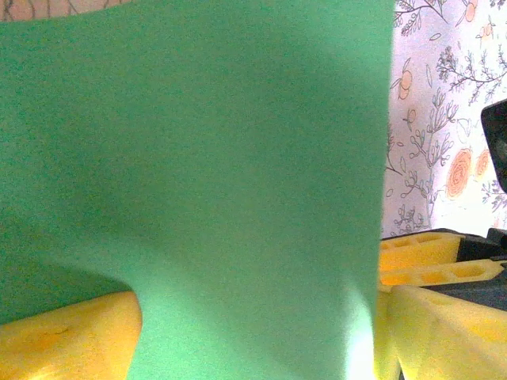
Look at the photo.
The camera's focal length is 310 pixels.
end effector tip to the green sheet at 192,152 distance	5.0 cm.
